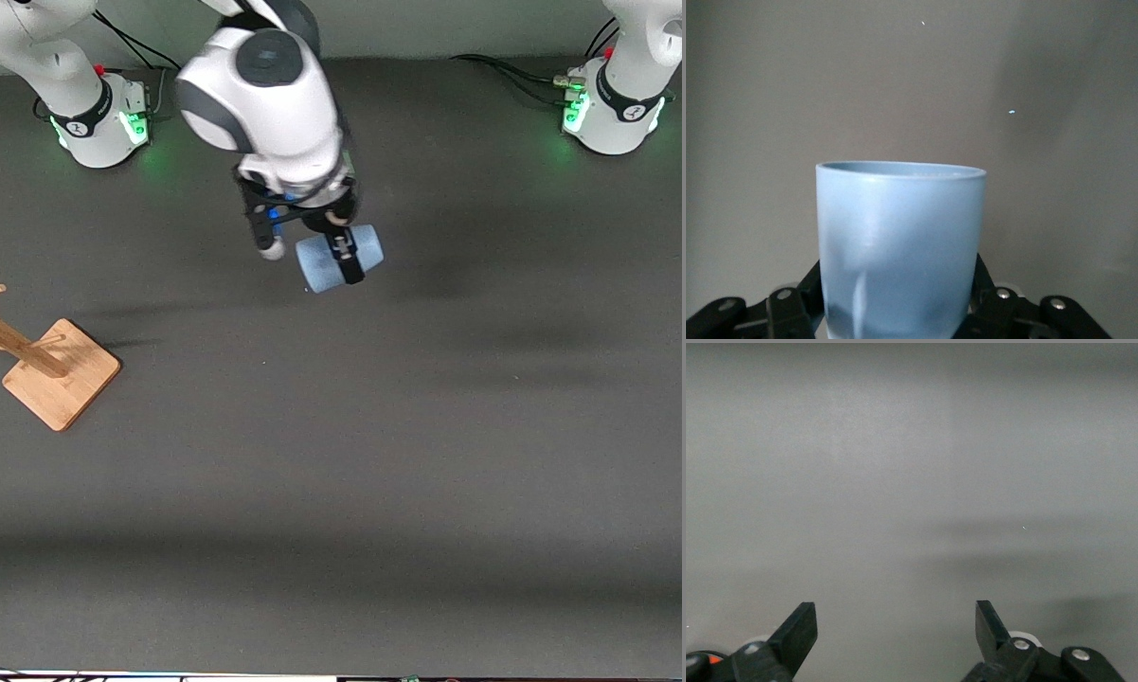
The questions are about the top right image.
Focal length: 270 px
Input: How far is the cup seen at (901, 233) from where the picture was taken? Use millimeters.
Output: The cup seen at (901, 233) sits about 100 millimeters away.
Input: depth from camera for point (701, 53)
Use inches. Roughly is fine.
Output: Its depth is about 16 inches.
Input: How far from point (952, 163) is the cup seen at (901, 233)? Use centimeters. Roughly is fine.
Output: Roughly 30 centimeters.
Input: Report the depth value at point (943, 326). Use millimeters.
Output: The camera is 116 millimeters from point (943, 326).
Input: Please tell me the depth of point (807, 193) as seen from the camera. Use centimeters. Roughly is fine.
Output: Approximately 43 centimeters.
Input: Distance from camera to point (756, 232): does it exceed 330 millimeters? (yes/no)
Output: yes
